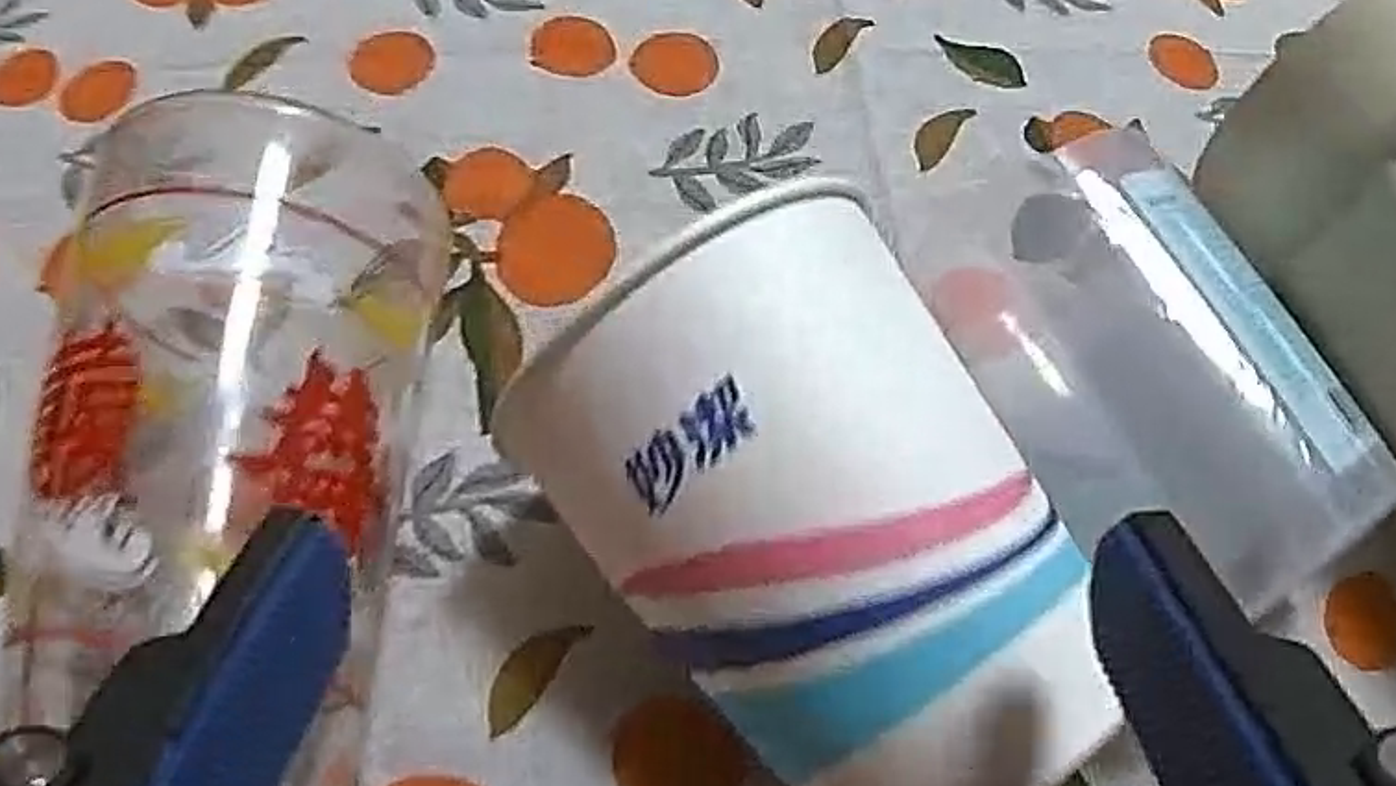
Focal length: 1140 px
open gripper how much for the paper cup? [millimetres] Roughly 54 millimeters.
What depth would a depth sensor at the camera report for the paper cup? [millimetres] Roughly 140 millimeters.
